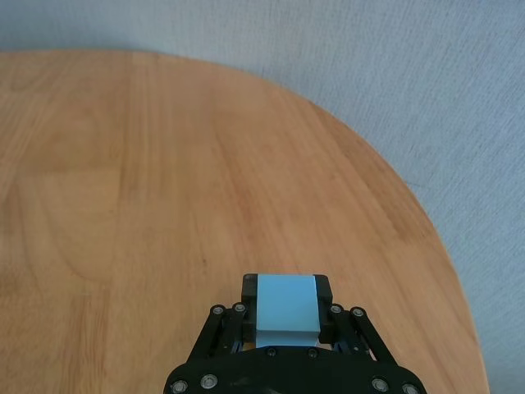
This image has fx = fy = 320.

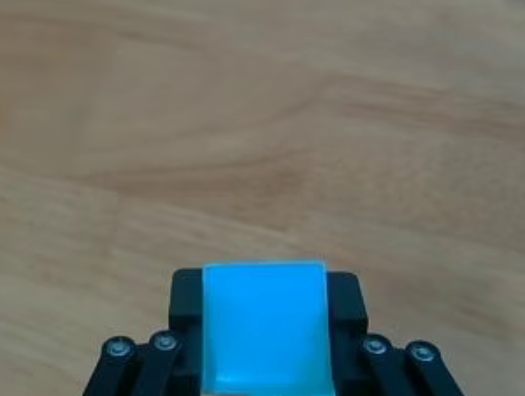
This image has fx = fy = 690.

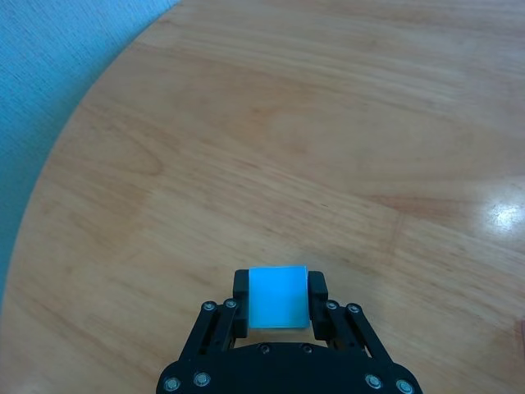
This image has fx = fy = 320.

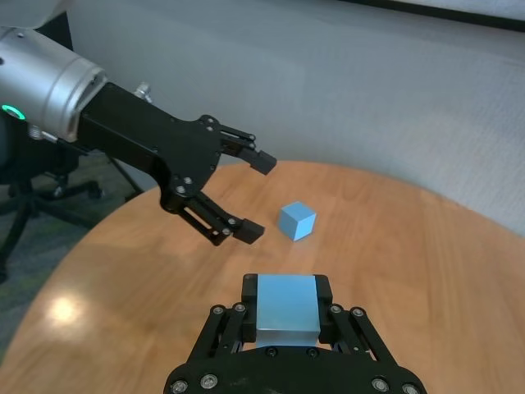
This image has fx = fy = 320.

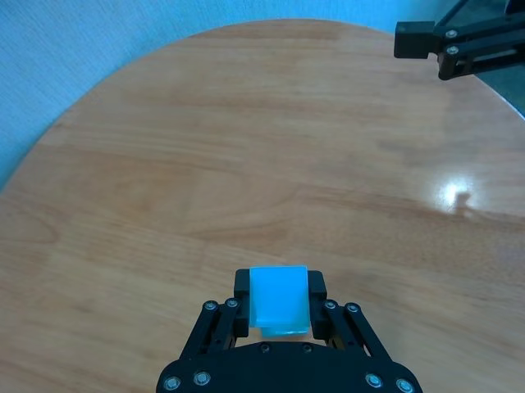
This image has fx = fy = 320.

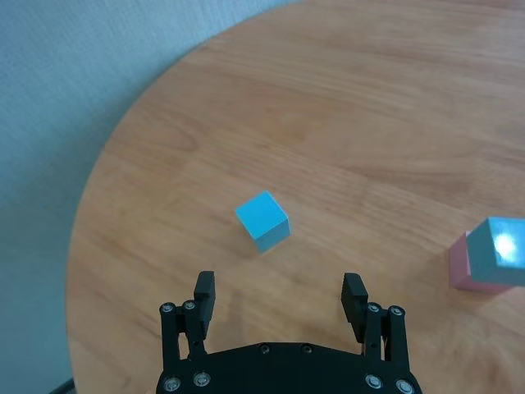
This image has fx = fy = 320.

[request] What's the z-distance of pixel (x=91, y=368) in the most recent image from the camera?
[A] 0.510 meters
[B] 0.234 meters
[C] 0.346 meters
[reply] [B] 0.234 meters
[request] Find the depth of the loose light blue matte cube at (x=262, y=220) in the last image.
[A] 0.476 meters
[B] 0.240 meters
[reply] [B] 0.240 meters
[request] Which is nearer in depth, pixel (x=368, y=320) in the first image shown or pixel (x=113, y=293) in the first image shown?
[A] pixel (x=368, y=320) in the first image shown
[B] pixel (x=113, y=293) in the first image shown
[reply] [A] pixel (x=368, y=320) in the first image shown
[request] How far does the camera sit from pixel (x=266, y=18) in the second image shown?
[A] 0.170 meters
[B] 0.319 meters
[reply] [B] 0.319 meters
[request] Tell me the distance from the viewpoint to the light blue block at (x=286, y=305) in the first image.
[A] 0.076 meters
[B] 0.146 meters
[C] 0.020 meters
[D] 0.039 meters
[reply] [B] 0.146 meters
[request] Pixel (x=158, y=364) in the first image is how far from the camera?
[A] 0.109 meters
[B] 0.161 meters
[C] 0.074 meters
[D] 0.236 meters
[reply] [B] 0.161 meters
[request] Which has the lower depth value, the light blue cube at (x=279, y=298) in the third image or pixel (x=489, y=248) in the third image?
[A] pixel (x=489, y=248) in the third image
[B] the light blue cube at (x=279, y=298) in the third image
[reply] [B] the light blue cube at (x=279, y=298) in the third image
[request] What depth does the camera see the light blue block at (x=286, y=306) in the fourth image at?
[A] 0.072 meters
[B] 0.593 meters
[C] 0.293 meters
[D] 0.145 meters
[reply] [D] 0.145 meters
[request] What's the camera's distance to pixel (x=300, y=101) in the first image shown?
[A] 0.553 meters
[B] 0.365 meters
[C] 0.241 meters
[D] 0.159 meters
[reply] [B] 0.365 meters
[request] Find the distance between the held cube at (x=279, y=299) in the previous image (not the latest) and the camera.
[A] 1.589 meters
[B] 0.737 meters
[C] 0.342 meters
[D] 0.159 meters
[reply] [D] 0.159 meters
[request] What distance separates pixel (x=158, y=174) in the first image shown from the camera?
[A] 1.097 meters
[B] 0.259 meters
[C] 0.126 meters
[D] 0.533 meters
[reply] [B] 0.259 meters
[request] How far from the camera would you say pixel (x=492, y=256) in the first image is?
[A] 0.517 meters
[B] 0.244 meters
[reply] [A] 0.517 meters
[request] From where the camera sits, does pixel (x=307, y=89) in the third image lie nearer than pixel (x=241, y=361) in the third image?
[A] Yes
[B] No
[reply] [B] No
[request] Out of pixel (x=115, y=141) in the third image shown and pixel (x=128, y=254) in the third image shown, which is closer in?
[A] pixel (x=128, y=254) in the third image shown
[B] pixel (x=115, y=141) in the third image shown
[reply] [A] pixel (x=128, y=254) in the third image shown
